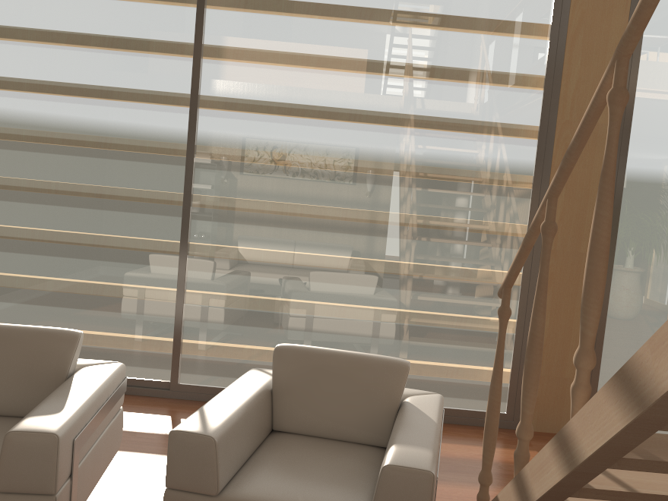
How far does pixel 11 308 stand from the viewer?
429 cm

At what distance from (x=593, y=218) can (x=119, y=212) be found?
10.7 ft

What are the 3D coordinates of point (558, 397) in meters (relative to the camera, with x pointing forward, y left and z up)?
(4.26, -1.43, -0.93)

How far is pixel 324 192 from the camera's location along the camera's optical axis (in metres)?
4.17

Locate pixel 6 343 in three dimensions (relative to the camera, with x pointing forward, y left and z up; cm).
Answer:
(273, 132, -38)

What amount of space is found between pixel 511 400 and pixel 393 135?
1833 mm

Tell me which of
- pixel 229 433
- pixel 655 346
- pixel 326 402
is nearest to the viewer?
pixel 655 346

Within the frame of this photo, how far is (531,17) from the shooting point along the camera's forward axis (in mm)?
4056

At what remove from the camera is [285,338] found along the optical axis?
14.0 feet

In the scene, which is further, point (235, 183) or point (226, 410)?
point (235, 183)

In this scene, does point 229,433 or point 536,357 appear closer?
point 536,357

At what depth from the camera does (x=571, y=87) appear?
4085 mm

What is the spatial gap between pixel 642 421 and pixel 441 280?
114 inches

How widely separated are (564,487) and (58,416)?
5.26ft

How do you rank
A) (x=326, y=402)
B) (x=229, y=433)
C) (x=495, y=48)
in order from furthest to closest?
(x=495, y=48) → (x=326, y=402) → (x=229, y=433)

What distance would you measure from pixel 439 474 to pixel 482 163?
1.86 meters

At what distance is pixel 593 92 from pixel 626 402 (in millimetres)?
3179

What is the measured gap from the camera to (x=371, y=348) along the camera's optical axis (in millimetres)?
4253

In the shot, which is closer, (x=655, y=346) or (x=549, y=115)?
(x=655, y=346)

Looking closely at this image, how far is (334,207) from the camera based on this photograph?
4.18 metres

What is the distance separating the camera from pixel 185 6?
411 cm

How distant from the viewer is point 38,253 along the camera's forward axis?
14.0 feet

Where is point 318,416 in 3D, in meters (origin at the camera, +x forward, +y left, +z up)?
(2.76, 0.06, -0.68)
